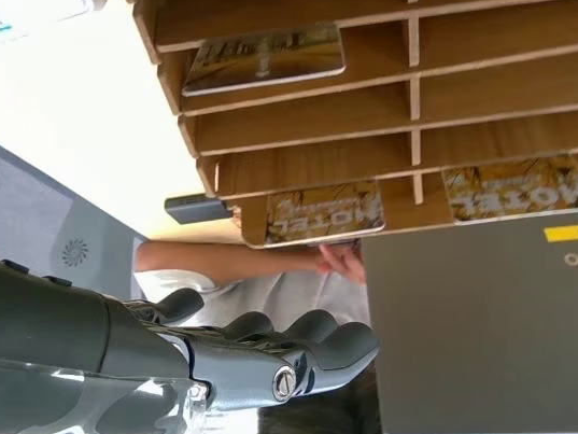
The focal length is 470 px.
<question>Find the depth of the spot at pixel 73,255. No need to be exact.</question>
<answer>141 cm.</answer>
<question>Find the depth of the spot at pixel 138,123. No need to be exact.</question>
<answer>37 cm.</answer>
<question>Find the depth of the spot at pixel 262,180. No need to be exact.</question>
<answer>23 cm.</answer>
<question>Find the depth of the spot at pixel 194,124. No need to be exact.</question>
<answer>21 cm.</answer>
